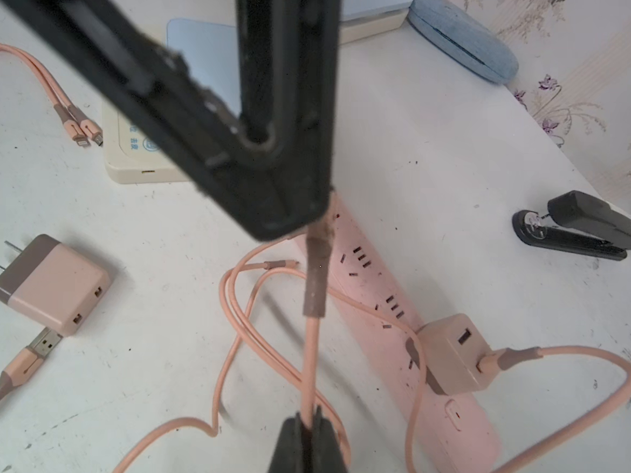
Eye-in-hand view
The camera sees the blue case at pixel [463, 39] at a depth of 439 mm.
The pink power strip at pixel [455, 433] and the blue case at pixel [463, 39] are 406 mm apart.
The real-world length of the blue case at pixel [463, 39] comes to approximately 151 mm.
